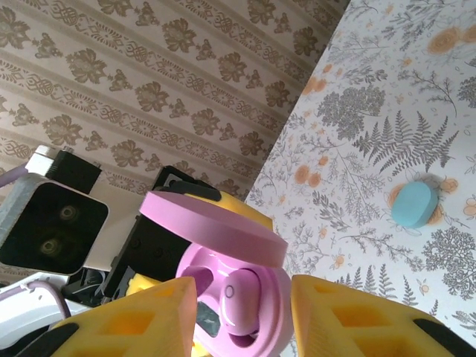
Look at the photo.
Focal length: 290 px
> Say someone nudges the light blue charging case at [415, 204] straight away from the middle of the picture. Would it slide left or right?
Right
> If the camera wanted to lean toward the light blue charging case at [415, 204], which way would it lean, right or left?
Right
